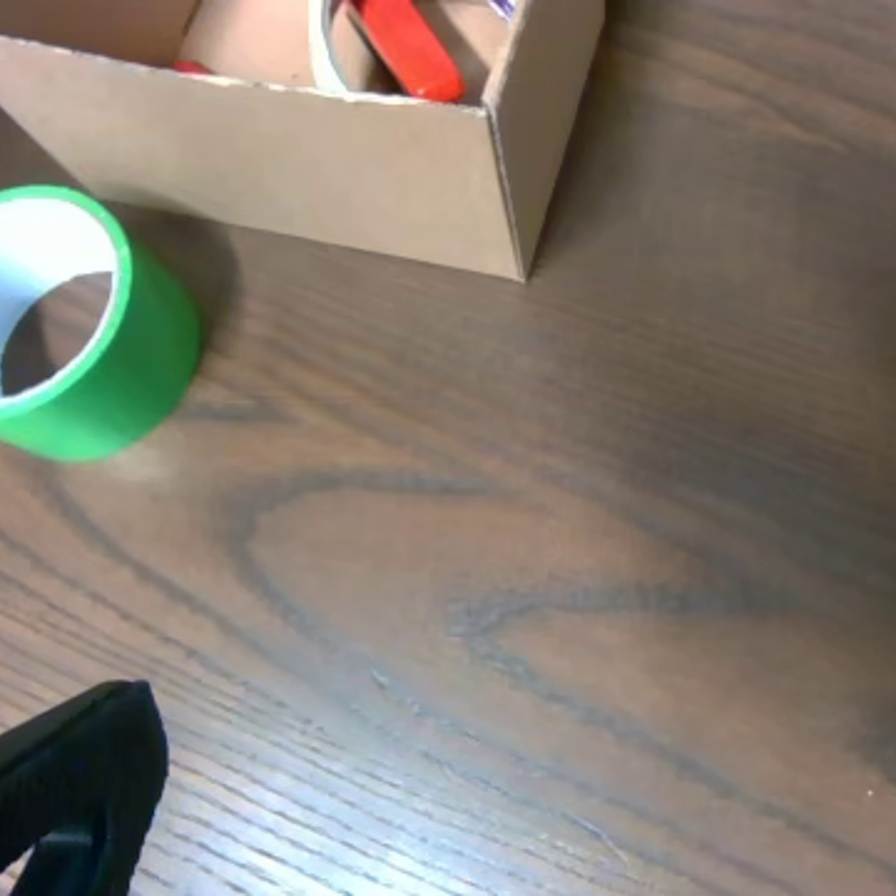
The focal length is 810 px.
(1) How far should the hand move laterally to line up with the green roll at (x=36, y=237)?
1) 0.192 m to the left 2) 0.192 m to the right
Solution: 1
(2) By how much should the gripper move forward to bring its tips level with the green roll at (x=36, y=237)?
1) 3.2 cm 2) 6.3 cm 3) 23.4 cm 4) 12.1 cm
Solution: 3
